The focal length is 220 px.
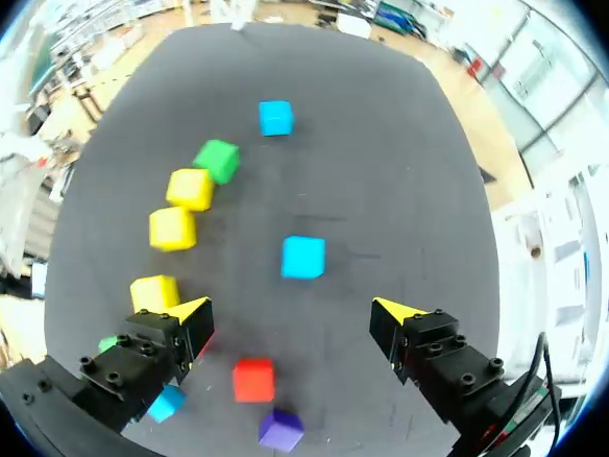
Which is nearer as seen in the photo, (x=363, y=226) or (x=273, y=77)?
(x=363, y=226)

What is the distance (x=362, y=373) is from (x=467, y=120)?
2656 millimetres

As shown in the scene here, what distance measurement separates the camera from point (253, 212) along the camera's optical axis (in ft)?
0.70

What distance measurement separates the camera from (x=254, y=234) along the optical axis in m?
0.21

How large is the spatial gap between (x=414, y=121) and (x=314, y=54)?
8.72 inches

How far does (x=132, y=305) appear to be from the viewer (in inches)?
6.37

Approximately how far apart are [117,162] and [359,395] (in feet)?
1.30

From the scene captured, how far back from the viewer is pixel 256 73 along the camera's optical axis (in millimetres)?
278

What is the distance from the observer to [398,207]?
241 mm

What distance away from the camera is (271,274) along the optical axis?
0.647ft

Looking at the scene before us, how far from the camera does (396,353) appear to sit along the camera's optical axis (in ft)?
0.26

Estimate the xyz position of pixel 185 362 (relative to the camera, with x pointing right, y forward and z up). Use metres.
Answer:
(-0.050, 0.070, -0.057)

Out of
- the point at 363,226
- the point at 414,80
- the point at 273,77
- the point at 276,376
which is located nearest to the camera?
the point at 276,376

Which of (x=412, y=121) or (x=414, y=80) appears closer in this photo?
(x=412, y=121)

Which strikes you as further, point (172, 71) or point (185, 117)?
point (172, 71)

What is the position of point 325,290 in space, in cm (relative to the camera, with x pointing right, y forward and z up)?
(2.0, 20.0, -5.8)

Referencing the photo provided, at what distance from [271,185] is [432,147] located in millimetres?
257

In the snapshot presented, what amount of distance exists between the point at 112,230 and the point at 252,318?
0.615 ft

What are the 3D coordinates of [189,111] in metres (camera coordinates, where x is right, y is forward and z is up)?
(-0.156, 0.239, 0.159)

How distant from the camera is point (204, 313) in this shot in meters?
0.10

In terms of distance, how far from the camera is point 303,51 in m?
0.32

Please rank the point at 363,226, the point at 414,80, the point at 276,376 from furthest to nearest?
1. the point at 414,80
2. the point at 363,226
3. the point at 276,376

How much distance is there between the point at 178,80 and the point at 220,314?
13.86 inches
